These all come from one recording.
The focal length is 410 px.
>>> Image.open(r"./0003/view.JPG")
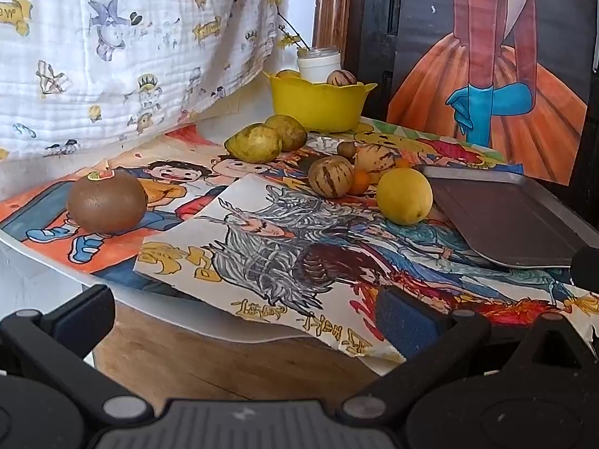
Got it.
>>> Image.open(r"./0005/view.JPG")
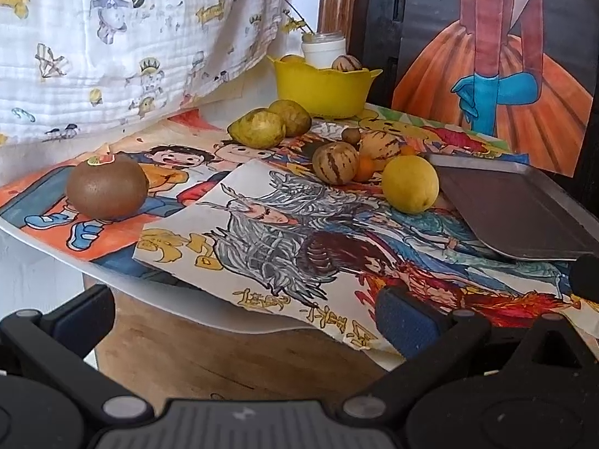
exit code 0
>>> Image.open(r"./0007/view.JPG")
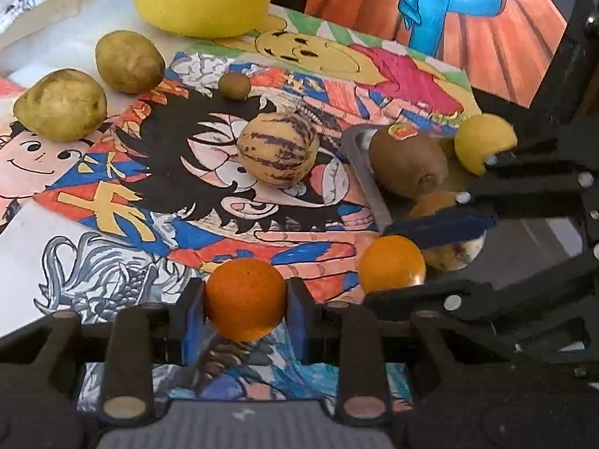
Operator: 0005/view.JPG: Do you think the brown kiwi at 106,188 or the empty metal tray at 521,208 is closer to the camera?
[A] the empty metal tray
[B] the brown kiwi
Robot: B
